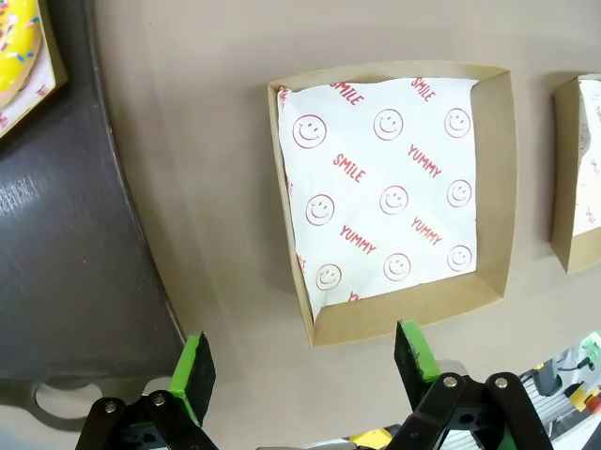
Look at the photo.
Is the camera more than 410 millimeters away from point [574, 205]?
No.

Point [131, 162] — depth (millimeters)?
Approximately 170 millimeters.

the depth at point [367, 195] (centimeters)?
It's about 19.1 centimeters away.

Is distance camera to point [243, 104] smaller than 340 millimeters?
Yes.

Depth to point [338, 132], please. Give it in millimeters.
Estimated at 175 millimeters.

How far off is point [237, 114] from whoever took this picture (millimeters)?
169 millimeters, roughly.

